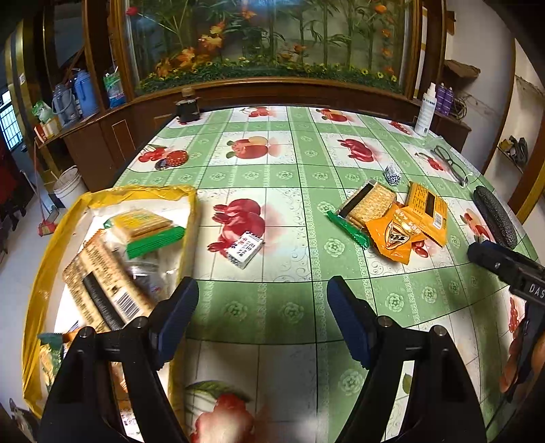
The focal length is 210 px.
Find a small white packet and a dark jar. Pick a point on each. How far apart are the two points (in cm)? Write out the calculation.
Small white packet: at (244, 249), depth ≈ 19.7 cm
Dark jar: at (187, 109), depth ≈ 45.3 cm
Gap across the image ≈ 35.7 cm
Depth gap = 45.3 - 19.7 = 25.6 cm
Straight-line distance = sqrt(gap across the image^2 + depth gap^2) = sqrt(35.7^2 + 25.6^2) = 43.9 cm
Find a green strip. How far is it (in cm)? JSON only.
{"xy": [366, 204], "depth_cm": 22.4}
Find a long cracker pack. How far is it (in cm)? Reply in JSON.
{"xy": [102, 286], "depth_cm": 12.0}
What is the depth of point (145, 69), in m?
0.90
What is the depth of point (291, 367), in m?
0.14
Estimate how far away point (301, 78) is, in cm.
96.2
